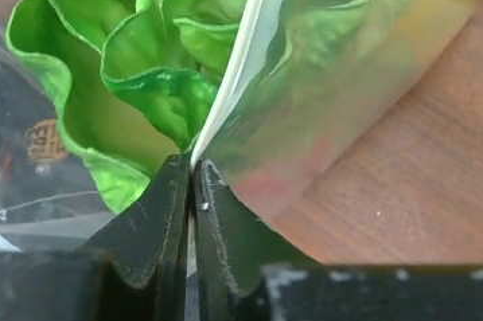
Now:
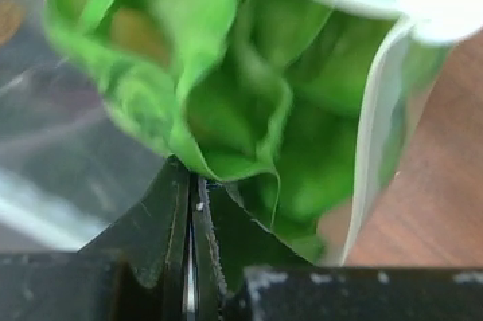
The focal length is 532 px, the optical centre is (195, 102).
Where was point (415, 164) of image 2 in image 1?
[393, 202]
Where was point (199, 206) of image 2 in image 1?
on the gripper
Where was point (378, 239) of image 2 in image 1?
hidden
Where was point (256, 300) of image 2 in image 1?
on the gripper
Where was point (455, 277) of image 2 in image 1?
on the gripper
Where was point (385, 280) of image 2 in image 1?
on the gripper
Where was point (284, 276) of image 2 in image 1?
on the gripper
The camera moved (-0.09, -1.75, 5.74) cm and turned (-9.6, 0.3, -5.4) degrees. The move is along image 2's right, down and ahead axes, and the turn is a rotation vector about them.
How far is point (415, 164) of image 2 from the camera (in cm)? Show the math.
In image 1: (393, 202)
Lens distortion: small
With the camera's turn undone = (393, 202) rotated by (9.6, -0.3, 5.4) degrees = (380, 129)
Disparity in x = 380 - 415 = -35 px
Pixels from centre = 380 - 195 = 185 px
Depth = (focal length * move right - pixels from centre * move ahead) / disparity = (532 * (-0.09) - 185 * 5.74) / (-35) = (-47.88 - 1061.9) / (-35) = -1109.78 / (-35) = 31.7 cm
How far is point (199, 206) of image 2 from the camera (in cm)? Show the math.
In image 1: it moves with the camera, so can't triangulate
Depth by eye ≈ 10.5 cm
